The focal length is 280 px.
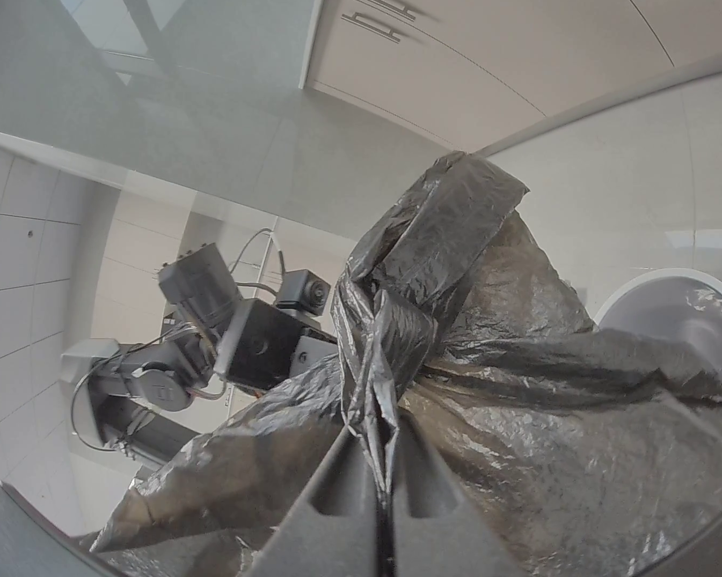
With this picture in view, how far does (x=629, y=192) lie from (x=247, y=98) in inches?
44.15

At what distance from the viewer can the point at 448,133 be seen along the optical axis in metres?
0.865

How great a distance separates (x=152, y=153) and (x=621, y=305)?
1.183 m

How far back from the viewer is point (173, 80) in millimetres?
670

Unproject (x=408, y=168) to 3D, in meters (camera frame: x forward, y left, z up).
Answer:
(0.937, -0.170, 0.434)

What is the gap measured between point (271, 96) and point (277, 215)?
40.7 centimetres

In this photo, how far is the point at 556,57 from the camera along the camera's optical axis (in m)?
0.394

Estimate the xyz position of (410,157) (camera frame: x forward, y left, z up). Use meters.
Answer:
(0.933, -0.177, 0.473)

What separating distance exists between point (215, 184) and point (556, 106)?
1.009m

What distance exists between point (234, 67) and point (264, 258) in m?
1.659

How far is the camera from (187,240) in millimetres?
2294

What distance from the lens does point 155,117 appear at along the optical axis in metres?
0.676

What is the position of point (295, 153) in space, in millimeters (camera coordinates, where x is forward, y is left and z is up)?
(823, 216, 431)

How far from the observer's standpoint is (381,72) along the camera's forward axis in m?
0.650

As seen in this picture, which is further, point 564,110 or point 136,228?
point 136,228

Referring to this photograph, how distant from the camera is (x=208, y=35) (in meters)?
0.668

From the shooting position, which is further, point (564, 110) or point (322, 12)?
point (564, 110)

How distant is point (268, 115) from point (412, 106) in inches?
18.50

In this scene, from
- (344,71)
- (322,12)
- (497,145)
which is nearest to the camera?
(322,12)

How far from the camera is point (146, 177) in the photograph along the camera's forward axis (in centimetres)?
72.5

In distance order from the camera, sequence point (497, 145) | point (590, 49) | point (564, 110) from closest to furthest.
point (590, 49) < point (564, 110) < point (497, 145)

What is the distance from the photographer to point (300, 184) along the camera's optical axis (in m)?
0.841

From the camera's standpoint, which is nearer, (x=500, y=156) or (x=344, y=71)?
(x=344, y=71)
